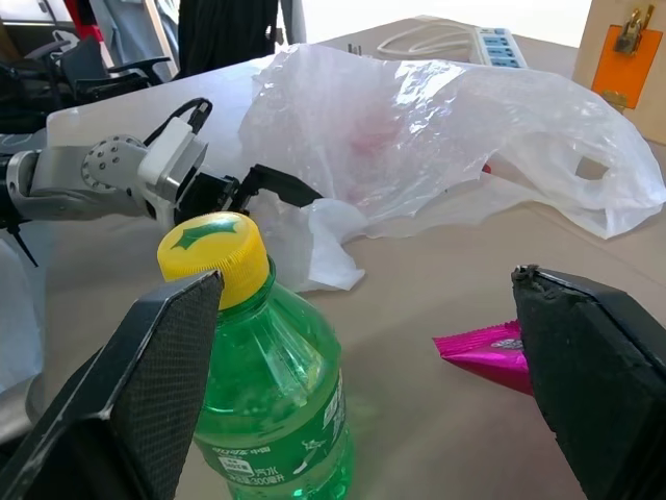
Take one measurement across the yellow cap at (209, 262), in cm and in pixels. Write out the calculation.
True size ≈ 2.9 cm
Opposite edges: (165, 279), (262, 244)
Apparent size = √((262 − 165)² + (279 − 244)²) = 103 px
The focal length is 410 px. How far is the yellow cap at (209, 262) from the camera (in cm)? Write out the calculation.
Distance from the camera = focal length × true size / apparent size = 410 × 2.9 / 103 = 11.5 cm
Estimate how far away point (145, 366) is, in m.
0.062
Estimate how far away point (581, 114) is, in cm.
31.0
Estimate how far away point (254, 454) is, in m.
0.134
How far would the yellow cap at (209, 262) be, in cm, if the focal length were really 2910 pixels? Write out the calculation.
Distance from the camera = focal length × true size / apparent size = 2910 × 2.9 / 103 = 81.9 cm
